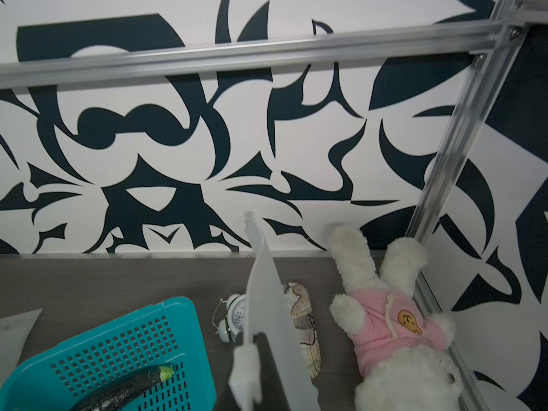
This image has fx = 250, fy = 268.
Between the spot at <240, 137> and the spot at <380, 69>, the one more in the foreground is the spot at <380, 69>.
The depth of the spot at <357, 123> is 440 millimeters.
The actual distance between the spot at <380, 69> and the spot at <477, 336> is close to 445 millimeters.
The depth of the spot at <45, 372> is 348 millimeters.
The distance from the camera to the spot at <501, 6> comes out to 344 millimeters.
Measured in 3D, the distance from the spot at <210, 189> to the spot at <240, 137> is 134 millimeters.
